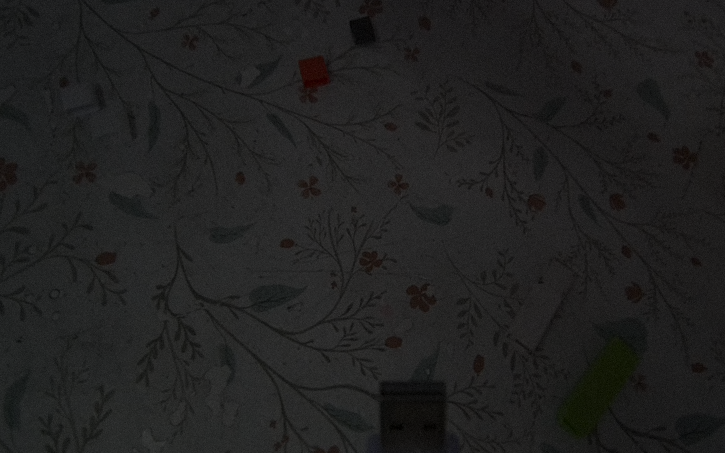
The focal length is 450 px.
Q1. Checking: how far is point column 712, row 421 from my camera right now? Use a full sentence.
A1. The distance from the camera to point column 712, row 421 is 22.6 centimeters.

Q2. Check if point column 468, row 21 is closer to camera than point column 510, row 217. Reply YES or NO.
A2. NO

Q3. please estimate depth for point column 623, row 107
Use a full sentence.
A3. As far as I can tell, point column 623, row 107 is 29.6 centimeters from the camera.

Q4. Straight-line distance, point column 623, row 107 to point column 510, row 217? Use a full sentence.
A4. From point column 623, row 107 to point column 510, row 217 it is 11.6 centimeters.

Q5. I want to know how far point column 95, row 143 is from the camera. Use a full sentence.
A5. Point column 95, row 143 has a depth from the camera of 29.7 centimeters.

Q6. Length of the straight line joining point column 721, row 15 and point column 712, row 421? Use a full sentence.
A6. Point column 712, row 421 lies at a distance from point column 721, row 15 of about 28.1 centimeters.

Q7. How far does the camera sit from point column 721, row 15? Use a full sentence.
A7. Looking through the camera, point column 721, row 15 is about 32.2 centimeters away.

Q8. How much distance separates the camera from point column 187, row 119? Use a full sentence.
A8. The z-distance from the camera to point column 187, row 119 is 30.2 centimeters.

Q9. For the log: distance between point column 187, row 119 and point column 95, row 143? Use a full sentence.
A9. A straight line from point column 187, row 119 to point column 95, row 143 would be 5.5 centimeters long.

